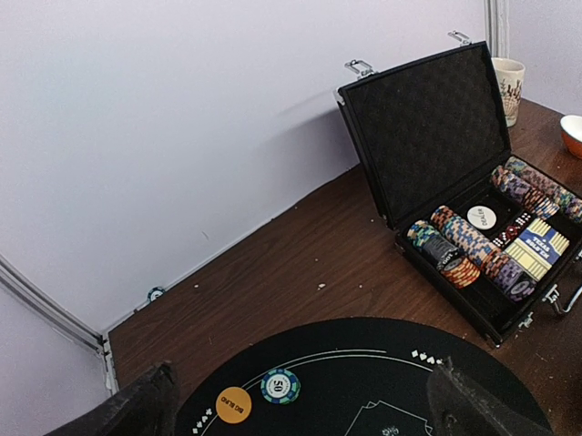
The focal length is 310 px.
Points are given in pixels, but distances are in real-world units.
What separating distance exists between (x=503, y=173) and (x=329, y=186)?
0.313m

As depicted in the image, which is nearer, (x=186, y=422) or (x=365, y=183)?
(x=186, y=422)

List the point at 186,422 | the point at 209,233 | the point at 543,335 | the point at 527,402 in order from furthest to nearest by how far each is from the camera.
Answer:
the point at 209,233, the point at 186,422, the point at 543,335, the point at 527,402

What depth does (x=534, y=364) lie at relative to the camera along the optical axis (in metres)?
0.247

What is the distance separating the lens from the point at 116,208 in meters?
0.410

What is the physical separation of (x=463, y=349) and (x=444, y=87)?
0.355m

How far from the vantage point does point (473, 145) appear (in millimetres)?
427

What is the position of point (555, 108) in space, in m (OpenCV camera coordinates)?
(0.717, -0.307, 0.584)

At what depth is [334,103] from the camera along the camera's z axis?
20.41 inches

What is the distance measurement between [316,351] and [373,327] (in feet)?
0.253

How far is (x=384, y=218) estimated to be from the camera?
407mm

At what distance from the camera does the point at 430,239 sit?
14.54 inches

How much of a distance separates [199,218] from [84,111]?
254 millimetres

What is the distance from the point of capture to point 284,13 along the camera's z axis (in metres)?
0.390

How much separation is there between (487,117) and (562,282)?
0.290 m

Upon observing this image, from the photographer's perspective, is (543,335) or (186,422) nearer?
(543,335)

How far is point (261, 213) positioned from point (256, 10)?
344 millimetres

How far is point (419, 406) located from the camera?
10.51 inches

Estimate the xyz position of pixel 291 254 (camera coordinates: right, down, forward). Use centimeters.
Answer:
(0.0, 5.7, 48.1)

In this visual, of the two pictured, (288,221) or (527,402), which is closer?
(527,402)

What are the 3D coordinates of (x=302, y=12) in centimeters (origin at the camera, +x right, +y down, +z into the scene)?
(1.6, -31.9, 40.2)

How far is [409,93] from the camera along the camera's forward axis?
1.203 feet

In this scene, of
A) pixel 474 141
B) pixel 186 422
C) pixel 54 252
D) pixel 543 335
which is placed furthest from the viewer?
pixel 474 141
